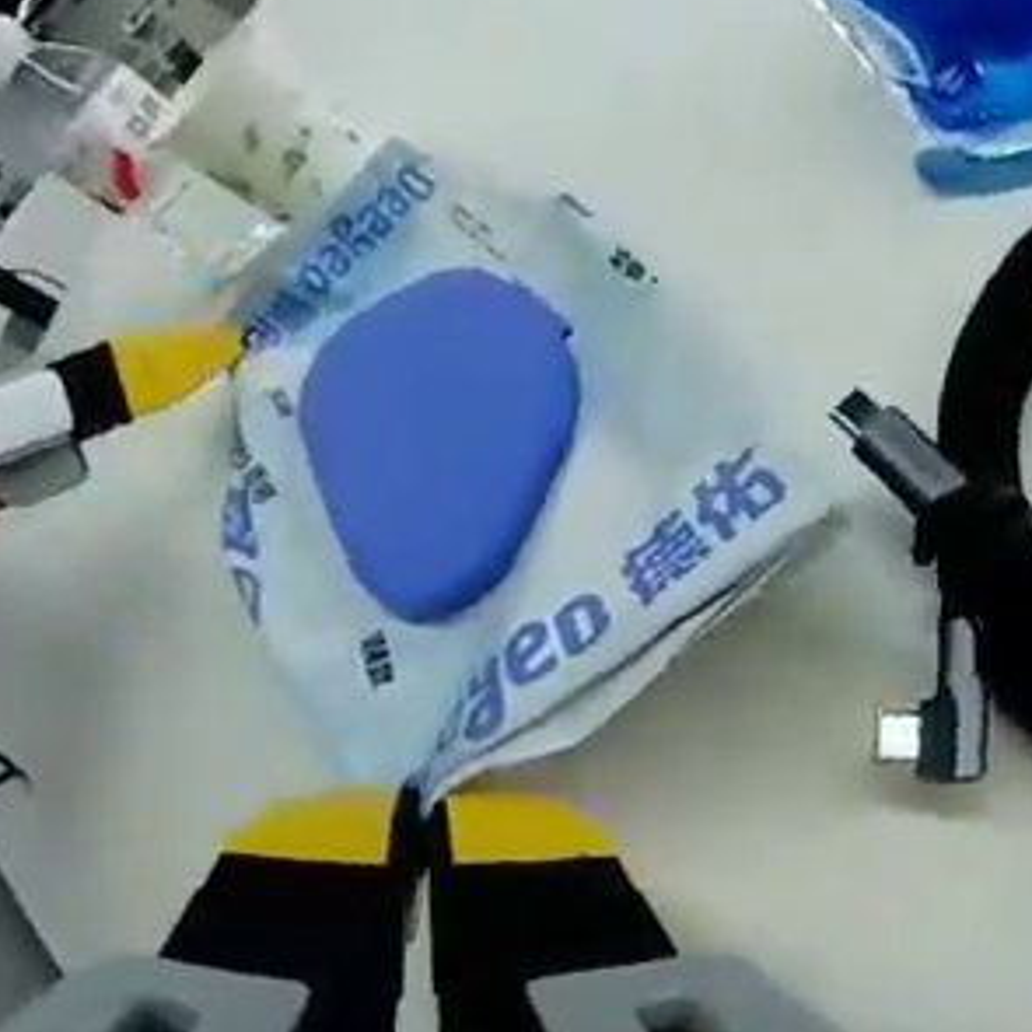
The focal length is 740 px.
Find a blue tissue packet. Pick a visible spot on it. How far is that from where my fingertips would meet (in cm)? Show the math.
Where the fingertips would meet: at (473, 759), depth ≈ 12.8 cm
Blue tissue packet: at (442, 393), depth ≈ 17.3 cm
Forward = object depth - fingertip depth = 17.3 - 12.8 = 4.5 cm
Right of the fingertips ≈ -0.4 cm
Down from the fingertips ≈ -7.1 cm
Total distance = sqrt(forward^2 + right^2 + down^2) = sqrt(4.5^2 + (-0.4)^2 + (-7.1)^2) = 8.4 cm
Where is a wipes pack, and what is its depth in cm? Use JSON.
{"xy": [498, 502], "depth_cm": 14.7}
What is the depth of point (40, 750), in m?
0.28
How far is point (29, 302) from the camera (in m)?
0.70
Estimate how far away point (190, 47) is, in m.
3.78
